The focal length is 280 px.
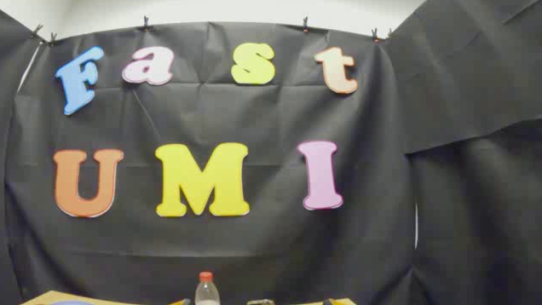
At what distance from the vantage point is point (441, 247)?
0.83 m

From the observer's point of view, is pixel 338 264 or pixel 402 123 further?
pixel 402 123

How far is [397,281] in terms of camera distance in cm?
96.3

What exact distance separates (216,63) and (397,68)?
85.9 centimetres

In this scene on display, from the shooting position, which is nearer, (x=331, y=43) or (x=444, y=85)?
(x=444, y=85)

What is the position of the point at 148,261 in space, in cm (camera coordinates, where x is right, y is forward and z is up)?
(-47.1, 89.5, -46.3)

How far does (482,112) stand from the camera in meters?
0.71

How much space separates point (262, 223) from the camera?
40.24 inches

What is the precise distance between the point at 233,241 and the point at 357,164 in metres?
0.62

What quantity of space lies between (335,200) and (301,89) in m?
0.56

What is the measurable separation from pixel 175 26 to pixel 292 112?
76.9 cm

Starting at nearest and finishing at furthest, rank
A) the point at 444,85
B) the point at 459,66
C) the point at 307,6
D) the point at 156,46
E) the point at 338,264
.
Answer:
the point at 459,66
the point at 444,85
the point at 338,264
the point at 156,46
the point at 307,6

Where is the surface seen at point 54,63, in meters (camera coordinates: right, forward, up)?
(-1.117, 1.018, 0.581)

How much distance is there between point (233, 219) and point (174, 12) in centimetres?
122.4

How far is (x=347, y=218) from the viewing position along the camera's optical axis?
107.2 centimetres

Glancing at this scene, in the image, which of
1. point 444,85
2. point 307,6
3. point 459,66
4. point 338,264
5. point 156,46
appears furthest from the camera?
point 307,6

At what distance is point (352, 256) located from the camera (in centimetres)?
103.7

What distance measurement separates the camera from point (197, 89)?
1115 millimetres

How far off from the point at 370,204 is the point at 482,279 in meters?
0.59

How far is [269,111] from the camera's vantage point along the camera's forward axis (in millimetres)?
1141

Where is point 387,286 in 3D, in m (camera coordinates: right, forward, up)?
(0.504, 0.963, -0.644)

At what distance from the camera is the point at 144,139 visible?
102.8 centimetres
